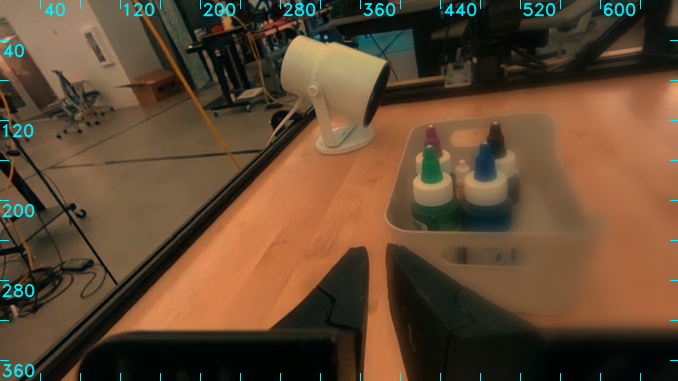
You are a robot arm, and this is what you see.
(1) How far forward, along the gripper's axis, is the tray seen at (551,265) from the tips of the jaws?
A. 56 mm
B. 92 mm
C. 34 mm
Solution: B.
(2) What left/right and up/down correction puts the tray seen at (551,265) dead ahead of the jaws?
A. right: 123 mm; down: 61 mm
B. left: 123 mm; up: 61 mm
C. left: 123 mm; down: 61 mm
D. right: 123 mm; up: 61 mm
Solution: A.
